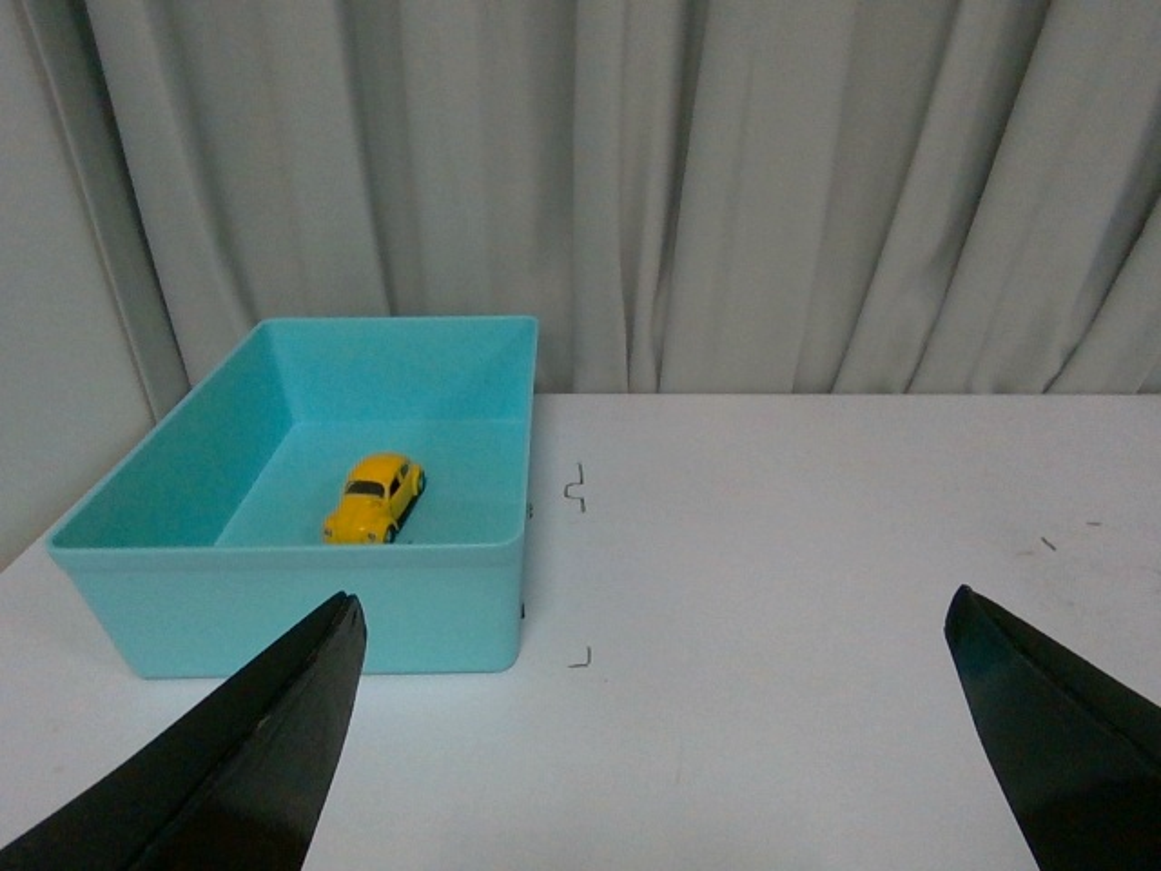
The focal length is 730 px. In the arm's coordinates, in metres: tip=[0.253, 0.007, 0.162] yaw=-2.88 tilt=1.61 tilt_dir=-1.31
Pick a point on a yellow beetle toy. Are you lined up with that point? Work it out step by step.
Yellow beetle toy: pixel (374, 496)
Spot straight below the gripper: below the image
Offset right in the image ≈ -0.138 m
Offset up in the image ≈ 0.327 m
Image right, in the arm's axes = (cos(yaw), sin(yaw)) = (cos(-2.88), sin(-2.88)) = (-0.966, -0.259)
Image up, in the arm's axes = (-sin(yaw), cos(yaw)) = (0.259, -0.966)
Move = offset right × image right + offset up × image up = -0.138 × (-0.966, -0.259) + 0.327 × (0.259, -0.966) = (0.218, -0.280) m
Target = tip + move = (0.253, 0.007) + (0.218, -0.280) = (0.471, -0.273) m
Distance to move = √(0.218² + (-0.280)²) = 0.355 m
Lined up (within 0.02 m)? 0.355 ≥ 0.02, so no
